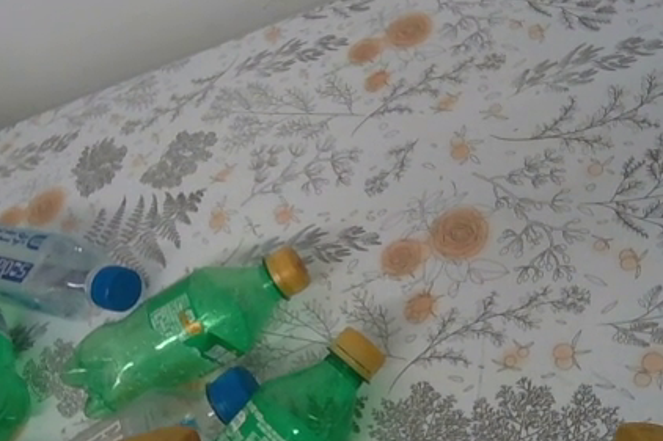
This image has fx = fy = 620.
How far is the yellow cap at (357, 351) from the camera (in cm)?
34.7
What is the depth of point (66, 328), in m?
0.48
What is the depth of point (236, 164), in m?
0.50
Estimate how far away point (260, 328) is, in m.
0.40
